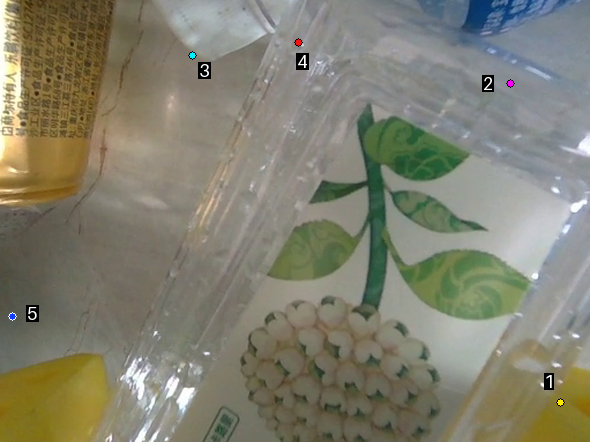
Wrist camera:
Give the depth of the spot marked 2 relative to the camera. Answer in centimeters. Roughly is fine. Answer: 10 centimetres.
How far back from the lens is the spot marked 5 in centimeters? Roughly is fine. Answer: 13 centimetres.
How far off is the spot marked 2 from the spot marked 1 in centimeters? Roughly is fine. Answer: 6 centimetres.
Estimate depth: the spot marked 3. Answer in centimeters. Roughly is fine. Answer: 11 centimetres.
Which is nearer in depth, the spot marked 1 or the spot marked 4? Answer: The spot marked 1.
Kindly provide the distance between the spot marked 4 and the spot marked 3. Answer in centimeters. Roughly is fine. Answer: 3 centimetres.
